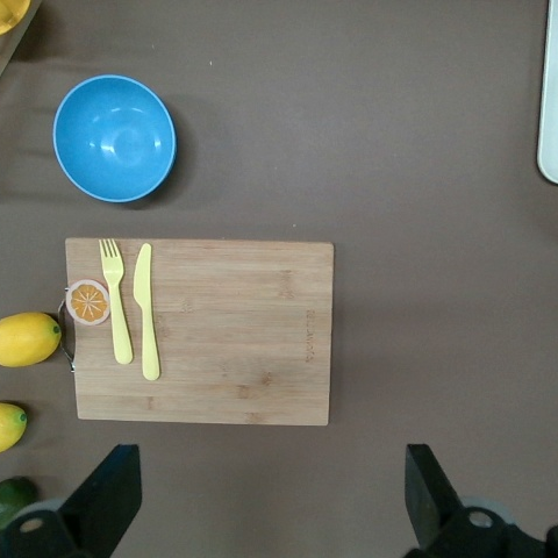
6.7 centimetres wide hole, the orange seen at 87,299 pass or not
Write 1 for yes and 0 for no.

1

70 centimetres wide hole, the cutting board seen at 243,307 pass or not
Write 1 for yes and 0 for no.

1

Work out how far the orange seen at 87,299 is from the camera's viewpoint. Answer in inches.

Approximately 22 inches

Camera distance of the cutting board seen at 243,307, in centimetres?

Approximately 56 centimetres

